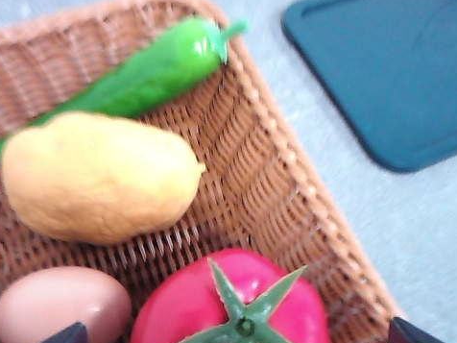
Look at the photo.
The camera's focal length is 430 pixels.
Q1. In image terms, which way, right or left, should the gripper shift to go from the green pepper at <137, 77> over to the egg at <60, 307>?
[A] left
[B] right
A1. [A] left

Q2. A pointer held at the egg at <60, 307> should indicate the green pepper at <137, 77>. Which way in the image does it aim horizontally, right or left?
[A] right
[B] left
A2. [A] right

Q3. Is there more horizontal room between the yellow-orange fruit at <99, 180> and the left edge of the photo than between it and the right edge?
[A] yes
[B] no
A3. [B] no

